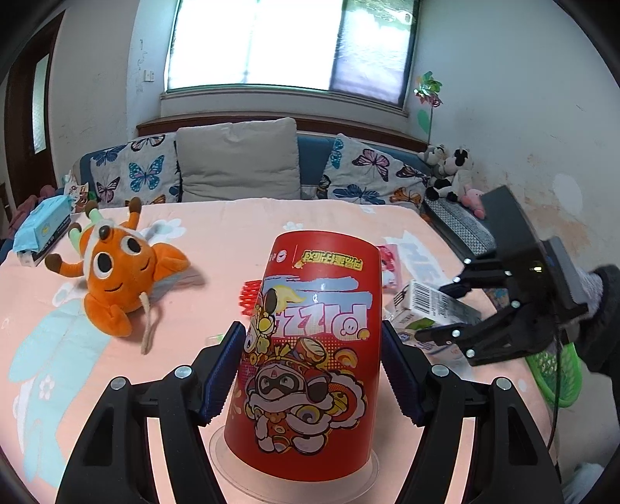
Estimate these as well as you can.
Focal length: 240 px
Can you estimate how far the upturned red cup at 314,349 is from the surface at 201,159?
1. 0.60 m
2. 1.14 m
2
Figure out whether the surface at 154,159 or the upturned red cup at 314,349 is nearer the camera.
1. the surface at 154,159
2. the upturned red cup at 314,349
2
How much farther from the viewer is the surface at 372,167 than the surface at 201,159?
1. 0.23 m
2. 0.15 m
2
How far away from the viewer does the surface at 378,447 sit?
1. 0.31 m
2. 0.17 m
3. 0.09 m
2
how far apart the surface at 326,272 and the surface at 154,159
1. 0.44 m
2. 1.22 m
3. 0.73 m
2
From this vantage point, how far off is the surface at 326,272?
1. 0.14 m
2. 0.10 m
2
